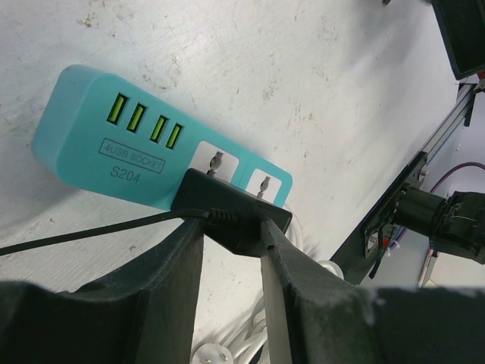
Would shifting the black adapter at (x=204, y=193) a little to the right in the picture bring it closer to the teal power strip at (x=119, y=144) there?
no
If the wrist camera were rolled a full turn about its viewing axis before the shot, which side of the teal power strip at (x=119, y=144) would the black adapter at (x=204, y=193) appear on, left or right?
right
